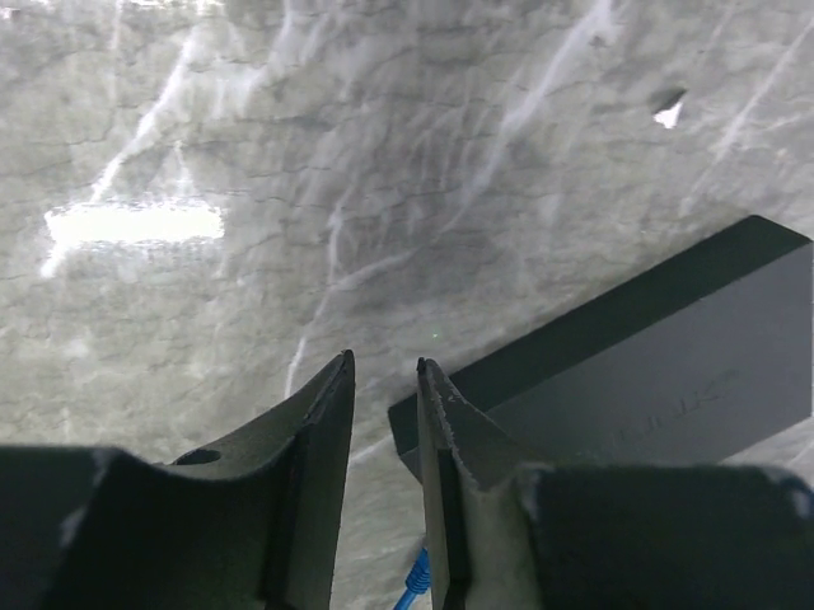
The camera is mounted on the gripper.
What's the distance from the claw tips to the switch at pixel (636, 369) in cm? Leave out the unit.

9.4

